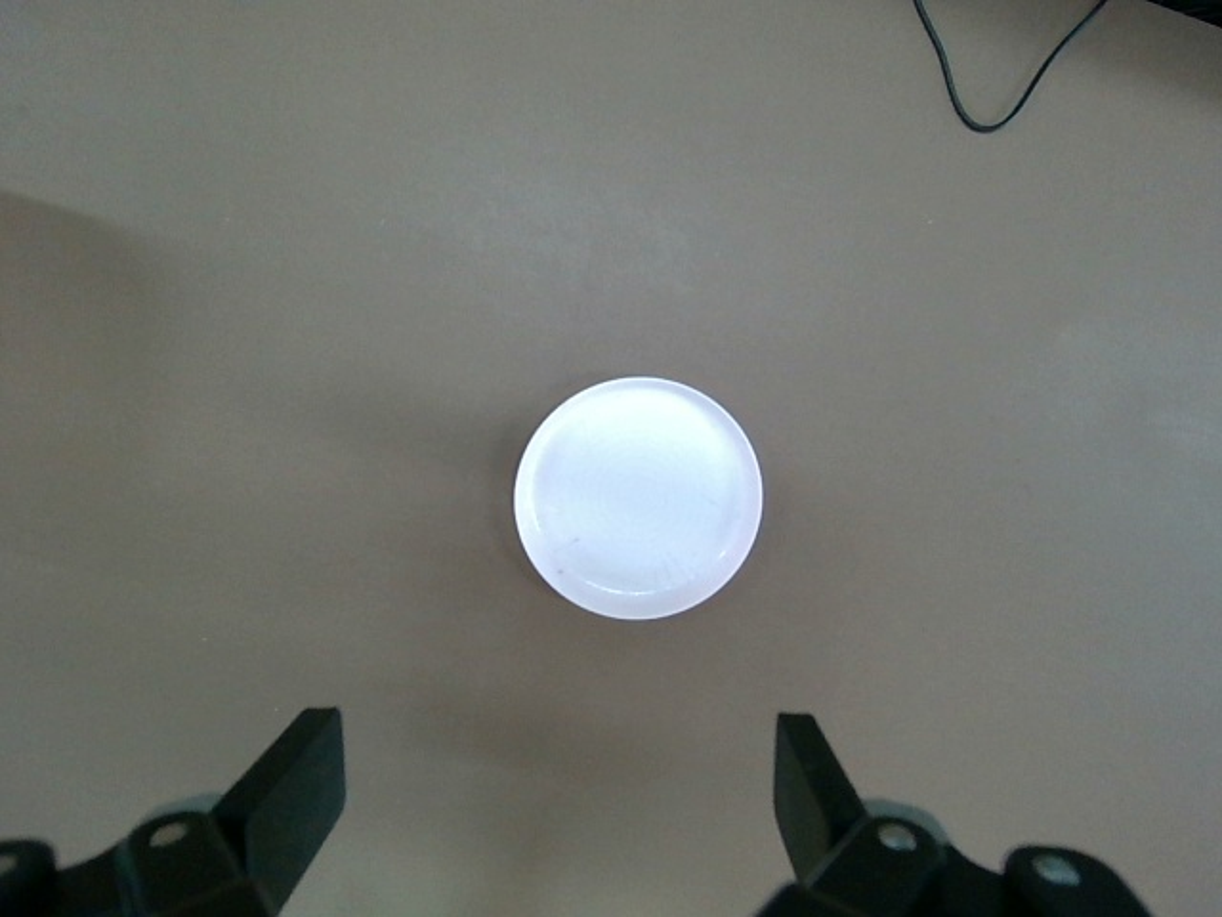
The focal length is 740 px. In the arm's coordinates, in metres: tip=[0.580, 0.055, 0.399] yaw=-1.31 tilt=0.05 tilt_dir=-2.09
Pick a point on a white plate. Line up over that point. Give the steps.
White plate: pixel (638, 491)
Where the gripper would land: (576, 460)
Gap right in the image ~ 0.047 m
Gap up in the image ~ -0.026 m
Image right, in the arm's axes = (cos(yaw), sin(yaw)) = (cos(-1.31), sin(-1.31)) = (0.258, -0.966)
Image up, in the arm's axes = (-sin(yaw), cos(yaw)) = (0.966, 0.258)
Move = gap right * image right + gap up * image up = 0.047 * (0.258, -0.966) + (-0.026) * (0.966, 0.258) = (-0.013, -0.052) m
Goal = tip + move = (0.580, 0.055) + (-0.013, -0.052) = (0.567, 0.003) m
Distance to move = sqrt((-0.013)**2 + (-0.052)**2) = 0.054 m
Lined up before moving (within 0.02 m)? 0.054 >= 0.02, so no
